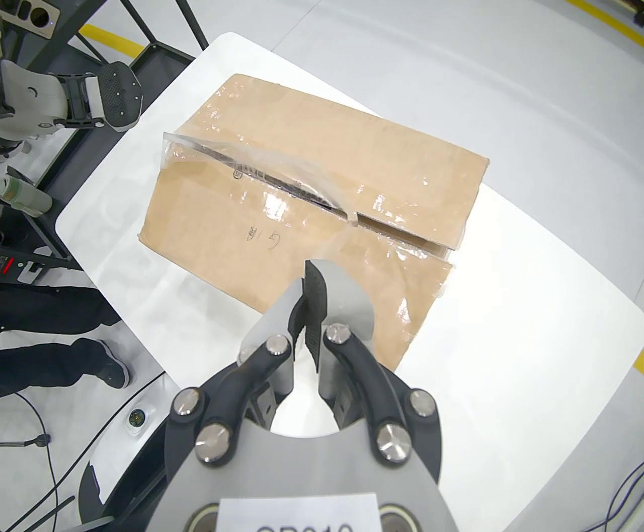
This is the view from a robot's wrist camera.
[request] Which has the larger distance to the camera, the spot at x=319, y=10 or the spot at x=437, y=282?
[reply] the spot at x=319, y=10
[request] If I'm looking through this camera, how far away is the spot at x=312, y=147? Roughly is fine.
[reply] 0.26 m
[request] Find the distance between the spot at x=431, y=23 and the camera. Roughly is fine.
[reply] 1.19 m
[request] Give me the range from the camera to the spot at x=137, y=159. Roughly is fine.
[reply] 0.49 m
[request] How far away from the viewer does the spot at x=438, y=318 sit? Roughly is fine.
[reply] 0.37 m
